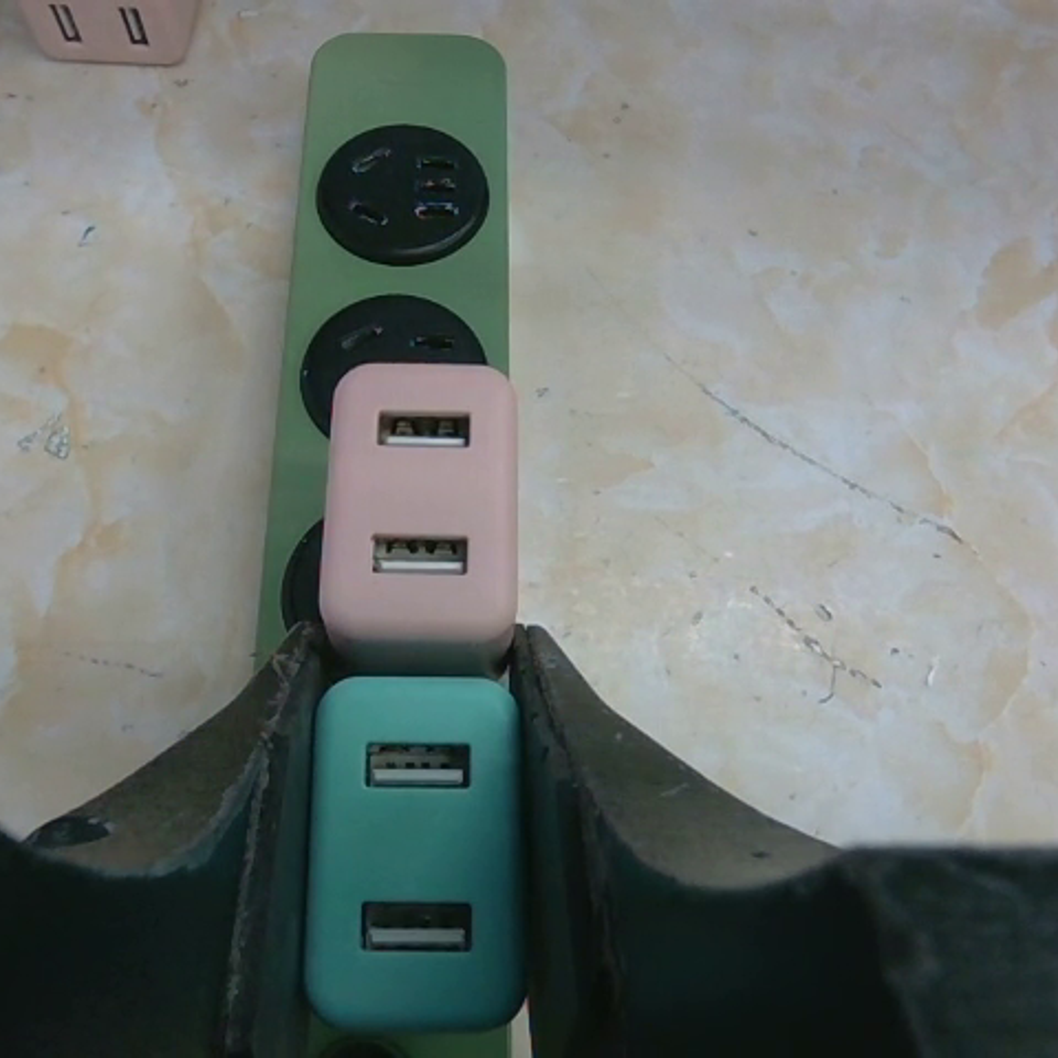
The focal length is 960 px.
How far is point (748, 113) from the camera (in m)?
0.253
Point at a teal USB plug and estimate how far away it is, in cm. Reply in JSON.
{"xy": [415, 816], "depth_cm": 11.0}
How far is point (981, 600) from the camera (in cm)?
20.2
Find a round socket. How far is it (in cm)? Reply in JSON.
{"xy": [402, 192], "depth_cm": 20.3}
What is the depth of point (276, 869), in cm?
7.7
